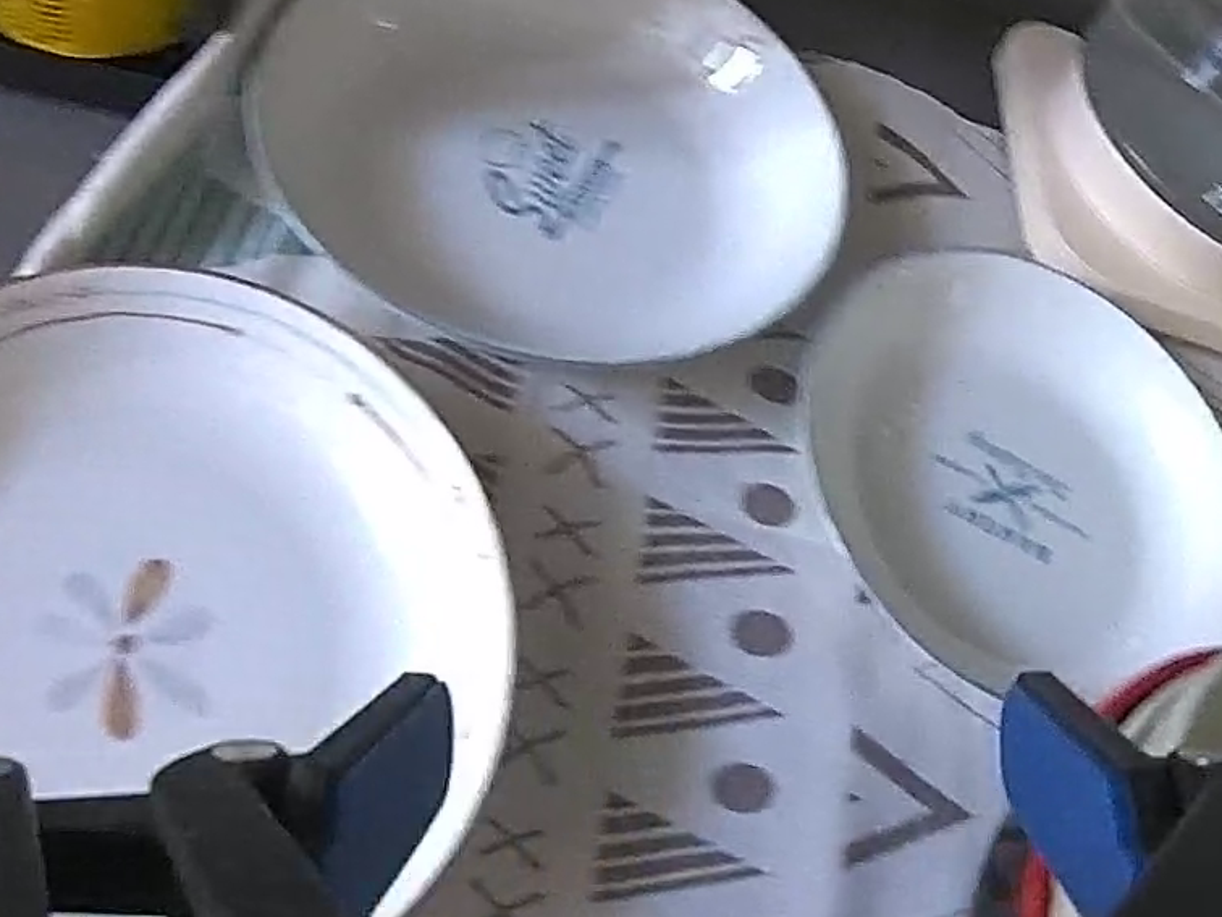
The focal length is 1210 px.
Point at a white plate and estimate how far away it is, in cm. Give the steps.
Position in the image: (526, 128)
Endpoints: (266, 47), (837, 237)
Apparent size = √((837 - 266)² + (237 - 47)²) = 602 px
Actual size ≈ 19.9 cm
Distance from the camera = focal length × actual size / apparent size = 1210 × 19.9 / 602 = 40.0 cm
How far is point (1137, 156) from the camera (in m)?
0.442
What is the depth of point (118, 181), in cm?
32.3
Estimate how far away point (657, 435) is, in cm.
37.1
